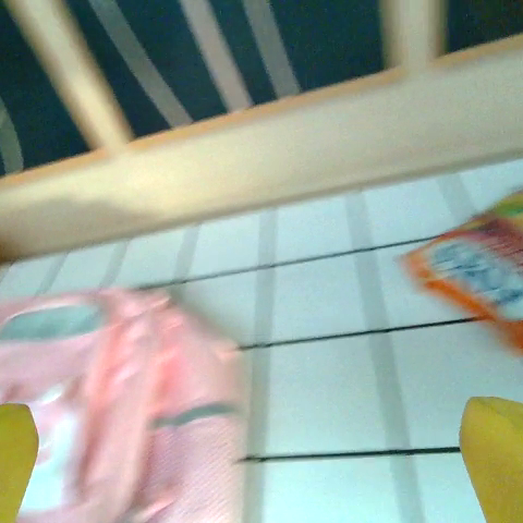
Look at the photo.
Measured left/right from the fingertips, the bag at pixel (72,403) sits 116 mm to the left.
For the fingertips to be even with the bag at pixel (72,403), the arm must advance 156 mm.
